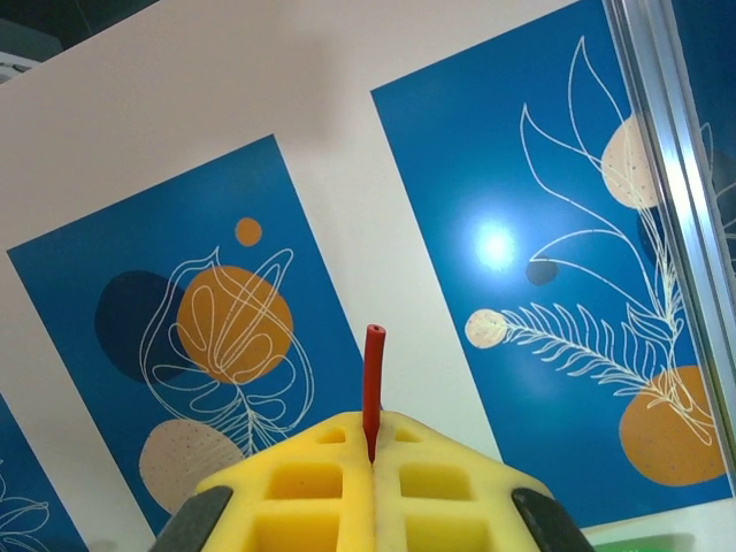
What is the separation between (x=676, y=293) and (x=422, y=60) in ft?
1.28

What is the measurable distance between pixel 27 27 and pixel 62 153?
314.5 centimetres

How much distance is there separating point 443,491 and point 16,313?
757mm

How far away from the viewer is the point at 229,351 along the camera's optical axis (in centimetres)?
60.3

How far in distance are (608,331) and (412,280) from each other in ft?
0.79

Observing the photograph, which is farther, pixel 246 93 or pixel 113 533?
pixel 113 533

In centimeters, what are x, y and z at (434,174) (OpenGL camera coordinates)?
(7.8, 11.6, -51.7)

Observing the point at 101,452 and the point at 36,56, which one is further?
the point at 36,56

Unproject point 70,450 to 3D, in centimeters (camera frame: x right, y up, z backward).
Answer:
(-44.5, -26.3, -67.4)

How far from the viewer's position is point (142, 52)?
0.53m

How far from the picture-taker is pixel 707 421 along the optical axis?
53.9cm

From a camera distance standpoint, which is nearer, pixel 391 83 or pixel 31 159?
pixel 391 83

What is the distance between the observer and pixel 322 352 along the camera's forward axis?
0.59 m

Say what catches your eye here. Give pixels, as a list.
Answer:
- red cable (374,368)

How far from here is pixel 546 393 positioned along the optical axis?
21.96 inches

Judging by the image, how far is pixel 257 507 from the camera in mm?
60

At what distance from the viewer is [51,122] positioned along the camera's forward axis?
565 millimetres

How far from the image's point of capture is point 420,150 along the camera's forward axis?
0.51 meters
